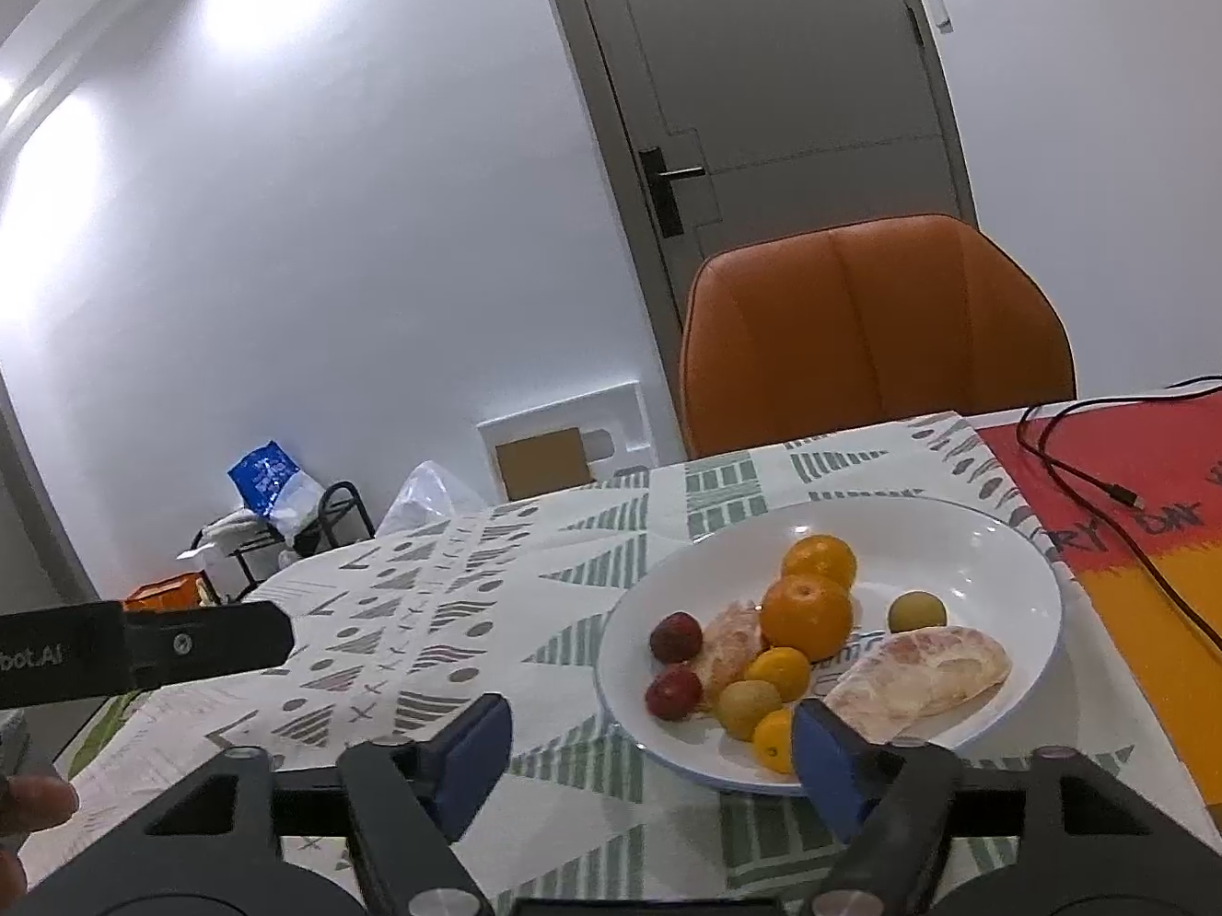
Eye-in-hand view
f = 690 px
(1) Does the white plate at (994, 582) appear to the left or to the right of the dark red fruit at (671, 699) in the frame?
A. left
B. right
Solution: B. right
(2) Quick check: is the small orange fruit at (804, 611) less than 9 centimeters wide?
A. No
B. Yes
Solution: B. Yes
(3) Taking the small orange fruit at (804, 611) as the fixed target, in which direction, right or left, must the white plate at (994, 582) travel within the frame?
A. right
B. left
Solution: B. left
